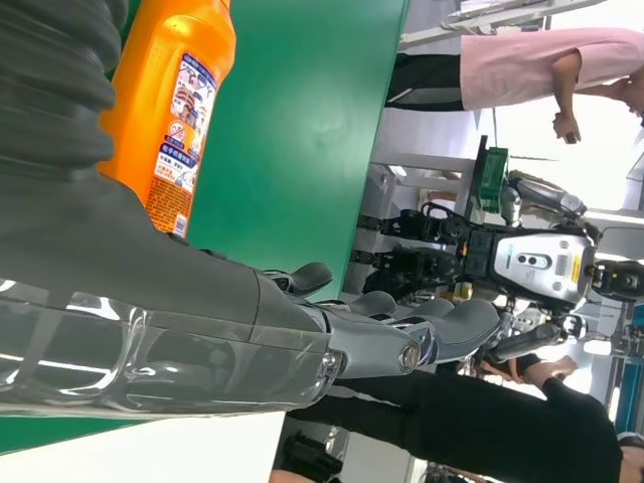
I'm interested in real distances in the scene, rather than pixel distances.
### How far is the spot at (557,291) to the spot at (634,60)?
~0.92 m

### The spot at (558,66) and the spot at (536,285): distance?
~0.85 m

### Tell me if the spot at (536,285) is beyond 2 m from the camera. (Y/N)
N

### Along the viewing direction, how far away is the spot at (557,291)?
~1.62 m

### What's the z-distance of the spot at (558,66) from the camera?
~1.68 m

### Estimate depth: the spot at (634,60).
~1.64 m

